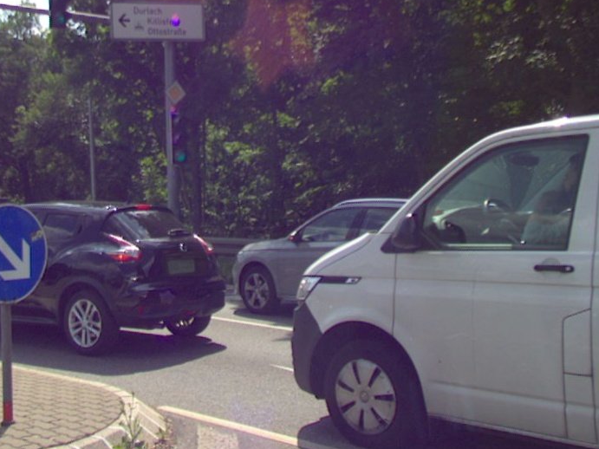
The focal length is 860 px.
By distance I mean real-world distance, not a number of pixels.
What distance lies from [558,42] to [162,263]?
9635 mm

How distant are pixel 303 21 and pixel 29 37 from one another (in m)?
24.6

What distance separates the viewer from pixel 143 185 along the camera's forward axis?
3348 centimetres

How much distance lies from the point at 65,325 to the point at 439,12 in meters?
14.4

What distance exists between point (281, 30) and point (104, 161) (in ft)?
36.6

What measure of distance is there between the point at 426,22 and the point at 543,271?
13.8 metres

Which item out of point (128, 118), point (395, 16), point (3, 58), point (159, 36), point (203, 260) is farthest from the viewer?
point (3, 58)

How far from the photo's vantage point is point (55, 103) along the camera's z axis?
33.3 m

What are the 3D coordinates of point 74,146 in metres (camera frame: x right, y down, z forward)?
(-8.27, -2.81, 30.87)

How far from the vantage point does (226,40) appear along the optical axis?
22.0 meters

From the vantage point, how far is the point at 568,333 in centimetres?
453

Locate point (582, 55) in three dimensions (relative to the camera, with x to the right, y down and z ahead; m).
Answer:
(4.67, -2.79, 15.45)

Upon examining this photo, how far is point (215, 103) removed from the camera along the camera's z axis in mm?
21676

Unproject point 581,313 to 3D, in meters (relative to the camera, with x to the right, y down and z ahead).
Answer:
(1.33, 0.42, 4.48)

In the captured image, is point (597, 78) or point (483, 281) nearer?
point (483, 281)

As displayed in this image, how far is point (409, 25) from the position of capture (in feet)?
66.7

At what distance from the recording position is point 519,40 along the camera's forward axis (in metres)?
16.9

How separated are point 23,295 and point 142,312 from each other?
3.23m

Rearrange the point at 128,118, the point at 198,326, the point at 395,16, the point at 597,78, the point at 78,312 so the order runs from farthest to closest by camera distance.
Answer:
the point at 128,118 → the point at 395,16 → the point at 597,78 → the point at 198,326 → the point at 78,312

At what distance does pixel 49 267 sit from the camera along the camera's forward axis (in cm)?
521

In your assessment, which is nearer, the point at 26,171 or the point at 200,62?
the point at 200,62

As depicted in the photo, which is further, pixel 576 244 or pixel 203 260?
pixel 203 260

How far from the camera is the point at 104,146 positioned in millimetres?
30736
